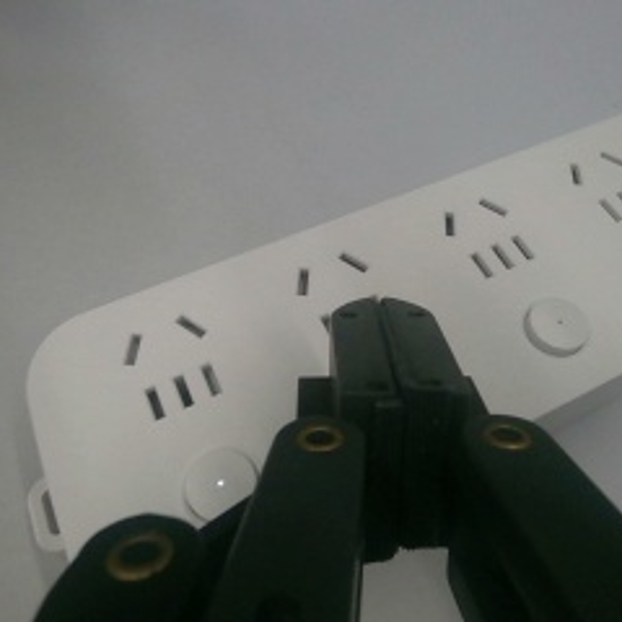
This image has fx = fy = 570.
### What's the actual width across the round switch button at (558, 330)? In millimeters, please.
15 millimetres

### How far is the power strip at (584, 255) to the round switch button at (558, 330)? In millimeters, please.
26 millimetres

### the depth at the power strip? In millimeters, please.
144 millimetres

